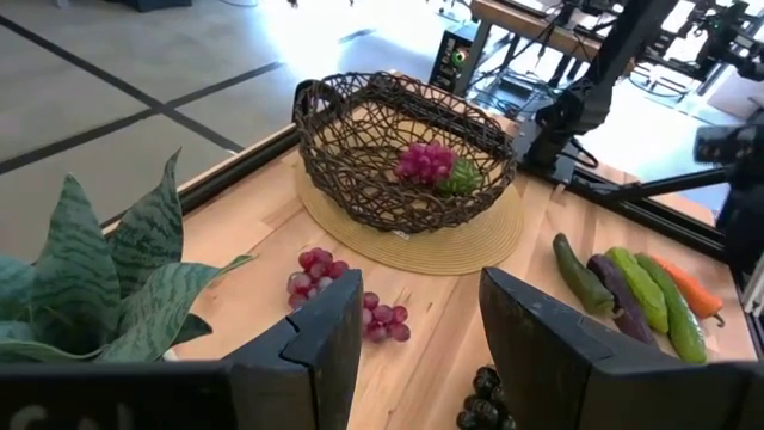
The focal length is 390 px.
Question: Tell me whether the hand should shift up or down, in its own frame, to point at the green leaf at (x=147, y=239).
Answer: down

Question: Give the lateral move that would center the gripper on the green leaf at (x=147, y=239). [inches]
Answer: left 5.9 inches

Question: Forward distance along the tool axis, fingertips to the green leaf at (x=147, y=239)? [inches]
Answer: 4.4 inches

